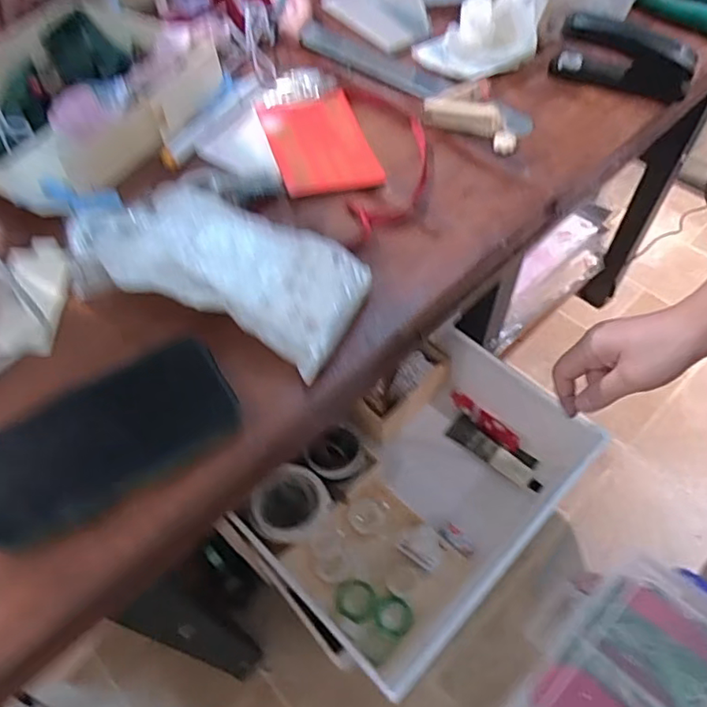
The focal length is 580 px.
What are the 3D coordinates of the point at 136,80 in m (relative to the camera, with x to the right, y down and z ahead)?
(-0.185, -0.232, 0.497)

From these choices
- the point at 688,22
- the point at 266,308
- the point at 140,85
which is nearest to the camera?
the point at 266,308

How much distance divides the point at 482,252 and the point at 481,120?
137 millimetres

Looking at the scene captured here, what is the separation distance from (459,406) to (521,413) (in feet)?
0.34

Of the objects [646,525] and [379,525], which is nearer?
[379,525]

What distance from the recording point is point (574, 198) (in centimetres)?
48.4

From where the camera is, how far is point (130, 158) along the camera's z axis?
19.23 inches

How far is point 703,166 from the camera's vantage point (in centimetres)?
159.9

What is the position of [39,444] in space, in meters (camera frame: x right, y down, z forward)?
(-0.185, 0.054, 0.345)

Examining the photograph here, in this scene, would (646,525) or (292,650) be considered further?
(646,525)

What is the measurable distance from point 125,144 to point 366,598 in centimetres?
60.9

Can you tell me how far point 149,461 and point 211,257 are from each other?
0.13m

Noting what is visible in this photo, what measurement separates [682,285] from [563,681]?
1.30 m

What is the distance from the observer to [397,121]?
1.683 ft

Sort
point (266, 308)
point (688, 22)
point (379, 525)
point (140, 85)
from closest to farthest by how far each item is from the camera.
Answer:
point (266, 308), point (140, 85), point (688, 22), point (379, 525)

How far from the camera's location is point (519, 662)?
1.02m

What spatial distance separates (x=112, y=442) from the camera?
13.45 inches

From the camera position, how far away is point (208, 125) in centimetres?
50.3

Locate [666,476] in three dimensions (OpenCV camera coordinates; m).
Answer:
(0.637, 0.250, 1.190)

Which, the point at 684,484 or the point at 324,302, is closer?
the point at 324,302

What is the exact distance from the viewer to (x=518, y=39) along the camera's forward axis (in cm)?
52.0

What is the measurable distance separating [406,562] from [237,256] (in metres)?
0.58

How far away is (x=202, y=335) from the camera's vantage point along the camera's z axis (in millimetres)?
386
